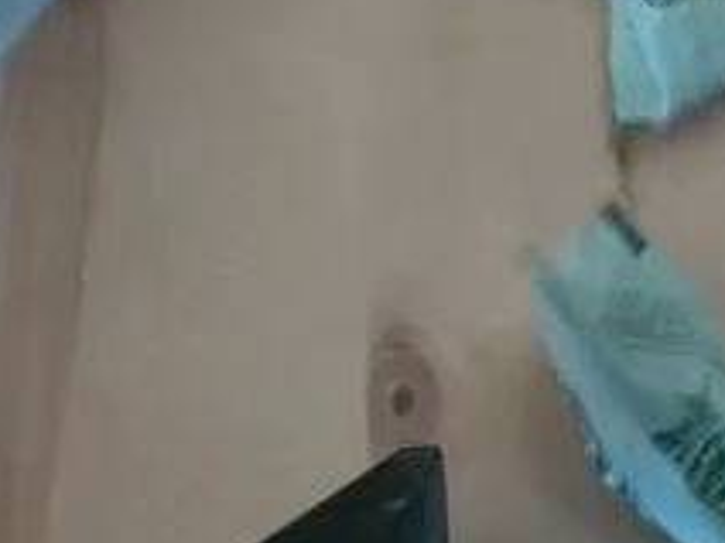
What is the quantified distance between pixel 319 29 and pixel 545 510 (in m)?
0.069

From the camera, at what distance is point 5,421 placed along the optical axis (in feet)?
0.404

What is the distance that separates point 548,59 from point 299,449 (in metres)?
0.059

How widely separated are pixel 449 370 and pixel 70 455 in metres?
0.039

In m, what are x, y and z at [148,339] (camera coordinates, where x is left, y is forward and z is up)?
(0.022, 0.126, -0.007)

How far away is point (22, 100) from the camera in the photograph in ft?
0.473

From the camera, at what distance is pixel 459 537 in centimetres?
11.1

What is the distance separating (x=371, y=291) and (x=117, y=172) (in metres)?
0.034

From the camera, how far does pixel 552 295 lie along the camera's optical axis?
110 mm

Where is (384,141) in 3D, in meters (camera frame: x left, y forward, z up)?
(-0.003, 0.137, 0.016)

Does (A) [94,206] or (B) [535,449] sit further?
(A) [94,206]

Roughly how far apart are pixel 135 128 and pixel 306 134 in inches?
0.79

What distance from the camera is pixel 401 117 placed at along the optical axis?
13.8cm

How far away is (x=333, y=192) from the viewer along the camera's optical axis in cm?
13.4

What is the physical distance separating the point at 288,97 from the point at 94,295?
33mm

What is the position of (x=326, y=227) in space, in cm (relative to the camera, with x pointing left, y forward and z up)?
(0.3, 13.1, 0.5)

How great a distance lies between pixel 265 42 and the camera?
14.6 centimetres

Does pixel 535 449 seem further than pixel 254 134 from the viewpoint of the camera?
No

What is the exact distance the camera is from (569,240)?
12.6cm

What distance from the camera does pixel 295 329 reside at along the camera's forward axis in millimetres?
125
